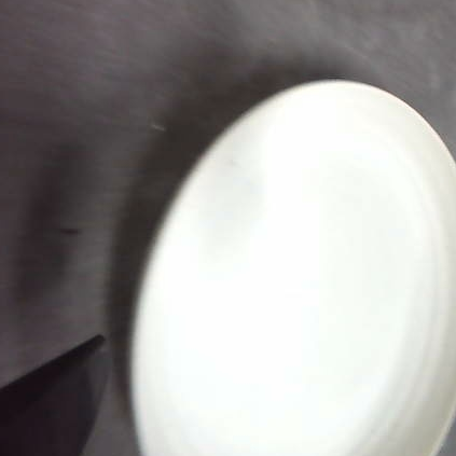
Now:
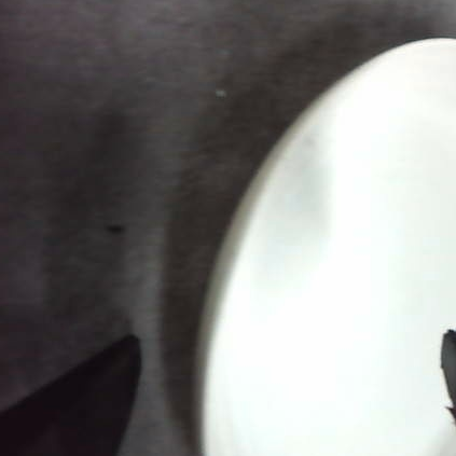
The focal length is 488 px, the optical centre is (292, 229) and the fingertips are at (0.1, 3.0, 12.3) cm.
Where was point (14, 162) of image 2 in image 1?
out of view
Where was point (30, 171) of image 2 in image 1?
[2, 185]
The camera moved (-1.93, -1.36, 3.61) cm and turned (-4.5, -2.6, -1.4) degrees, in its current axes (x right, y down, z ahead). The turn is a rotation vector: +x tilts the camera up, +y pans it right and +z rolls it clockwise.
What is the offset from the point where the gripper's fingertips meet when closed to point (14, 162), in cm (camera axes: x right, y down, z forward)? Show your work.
In image 1: out of view, so can't triangulate
Estimated depth ≈ 11.1 cm
Right of the camera = (x - centre x) · depth / focal length = (14 - 292) · 11.1 / 488 = -6.3 cm
Down from the camera = (y - centre y) · depth / focal length = (162 - 229) · 11.1 / 488 = -1.5 cm
Offset = (right, down, depth) - fingertips = (-6.3, -1.5, 11.1) - (0.1, 3.0, 12.3) = (-6.4, -4.5, -1.2) cm
Between the fingers? no
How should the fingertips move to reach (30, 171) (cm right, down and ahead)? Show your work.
In image 1: (2, 185)
Lens distortion: small
Without the rotation = (2, 185) rotated by (4.5, 2.6, 1.4) degrees = (30, 141)
Shift in y = 141 - 171 = -30 px
Pixels from centre = 141 - 229 = -88 px
Depth = (focal length · move down - pixels from centre · move ahead) / shift = (488 · (-1.36) - (-88) · 3.61) / (-30) = (-663.68 - (-317.68)) / (-30) = -346 / (-30) = 11.5 cm
Right of the camera = (x - centre x) · depth / focal length = (30 - 292) · 11.5 / 488 = -6.2 cm
Down from the camera = (y - centre y) · depth / focal length = (171 - 229) · 11.5 / 488 = -1.4 cm
Offset = (right, down, depth) - fingertips = (-6.2, -1.4, 11.5) - (0.1, 3.0, 12.3) = (-6.3, -4.4, -0.8) cm
Between the fingers? no
